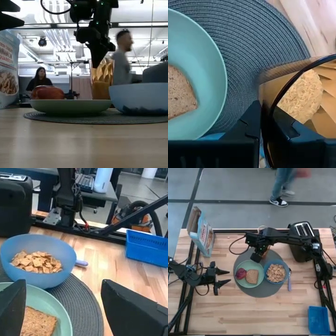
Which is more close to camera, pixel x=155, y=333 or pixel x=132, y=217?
Pixel x=155, y=333
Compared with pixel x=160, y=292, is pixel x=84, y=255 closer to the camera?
Nope
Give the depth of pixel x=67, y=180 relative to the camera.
56.9 centimetres
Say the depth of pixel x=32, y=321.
30.3 centimetres
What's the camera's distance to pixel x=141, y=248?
60.5 centimetres
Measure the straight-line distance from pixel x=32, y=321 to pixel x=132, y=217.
53.7 centimetres
